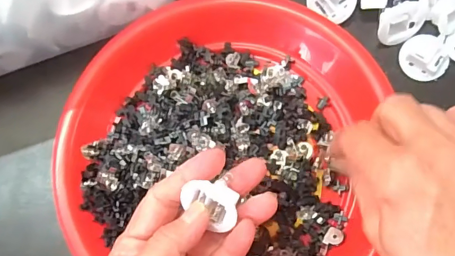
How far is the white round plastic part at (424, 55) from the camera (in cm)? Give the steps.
Edges: (398, 58), (449, 58)
Physical size ≈ 3.5 cm
Size in the image = 449 - 398 = 51 px
Focal length ≈ 430 px
Distance from the camera = focal length × physical size / size in the image = 430 × 3.5 / 51 = 29.5 cm
